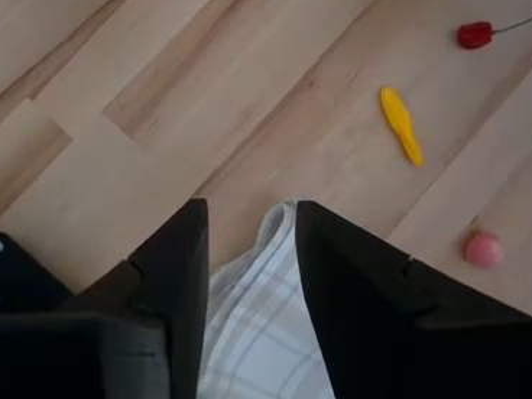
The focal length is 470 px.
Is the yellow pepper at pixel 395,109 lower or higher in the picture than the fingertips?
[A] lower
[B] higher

B

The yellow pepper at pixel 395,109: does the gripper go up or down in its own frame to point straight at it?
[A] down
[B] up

A

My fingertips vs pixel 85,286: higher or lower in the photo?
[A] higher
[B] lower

A

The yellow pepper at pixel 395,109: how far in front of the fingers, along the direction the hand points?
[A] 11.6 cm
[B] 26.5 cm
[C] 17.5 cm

B

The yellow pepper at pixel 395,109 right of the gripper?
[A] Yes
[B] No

A

